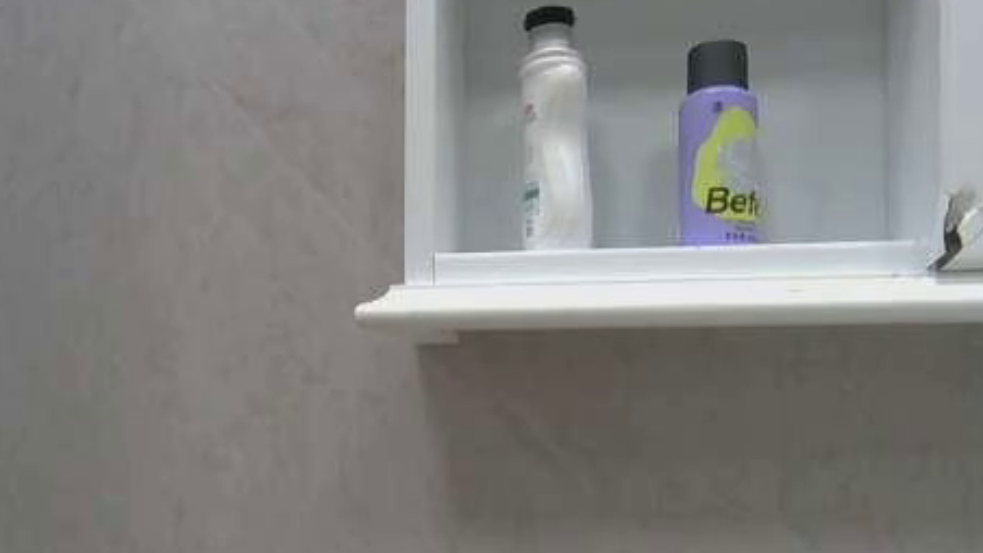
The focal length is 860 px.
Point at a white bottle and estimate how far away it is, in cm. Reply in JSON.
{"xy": [557, 214], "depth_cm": 48.5}
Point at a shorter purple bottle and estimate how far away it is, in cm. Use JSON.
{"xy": [718, 129], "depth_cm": 47.0}
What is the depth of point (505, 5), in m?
0.562
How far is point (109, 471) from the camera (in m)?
0.621
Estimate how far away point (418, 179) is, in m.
0.477
